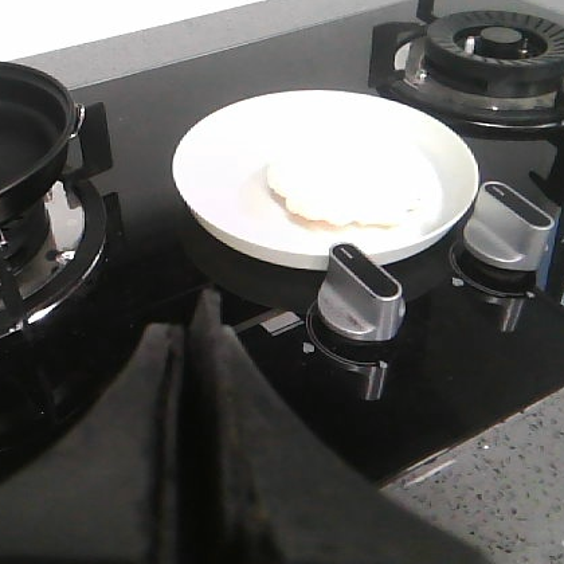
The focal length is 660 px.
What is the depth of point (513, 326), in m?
0.327
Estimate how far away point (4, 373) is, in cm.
32.3
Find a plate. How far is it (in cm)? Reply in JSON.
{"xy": [223, 157], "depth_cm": 43.6}
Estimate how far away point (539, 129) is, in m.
0.464
